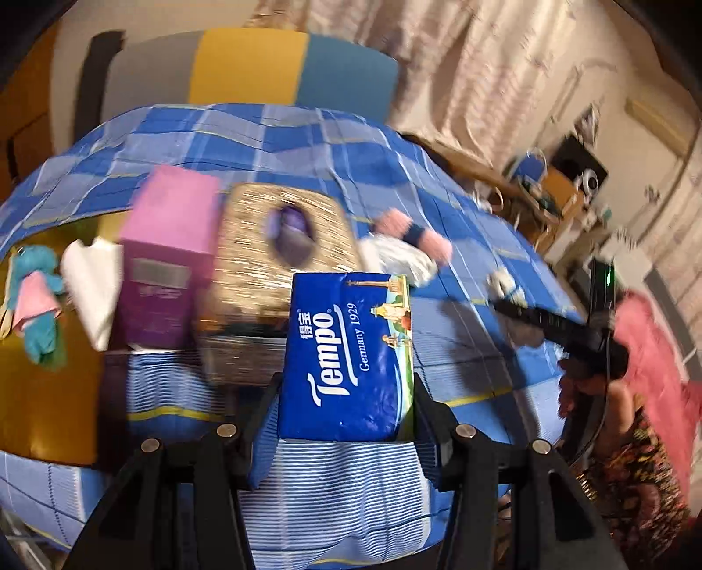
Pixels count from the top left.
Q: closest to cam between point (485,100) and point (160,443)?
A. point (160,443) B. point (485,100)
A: A.
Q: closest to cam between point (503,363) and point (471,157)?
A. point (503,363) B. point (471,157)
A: A.
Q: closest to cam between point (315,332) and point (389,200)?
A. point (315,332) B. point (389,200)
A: A.
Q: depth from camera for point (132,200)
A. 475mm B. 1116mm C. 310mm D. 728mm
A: C.
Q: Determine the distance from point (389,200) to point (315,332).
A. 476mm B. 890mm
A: A.
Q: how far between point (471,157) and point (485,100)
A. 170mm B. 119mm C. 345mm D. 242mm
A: C.
